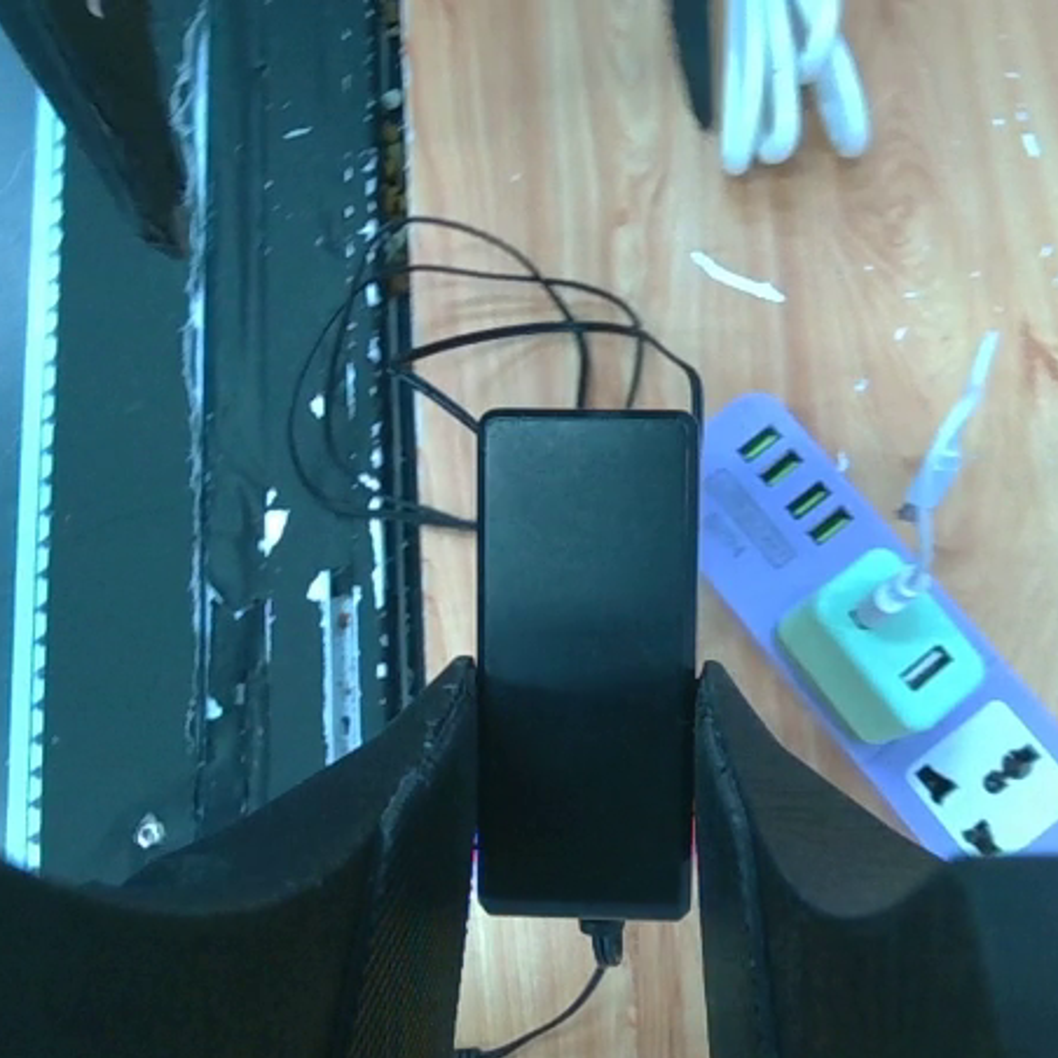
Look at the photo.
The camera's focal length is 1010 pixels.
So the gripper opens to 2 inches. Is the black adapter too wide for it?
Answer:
No.
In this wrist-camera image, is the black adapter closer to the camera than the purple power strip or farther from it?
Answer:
Closer.
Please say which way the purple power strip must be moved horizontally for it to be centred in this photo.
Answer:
Left.
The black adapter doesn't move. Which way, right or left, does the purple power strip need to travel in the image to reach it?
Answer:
Left.
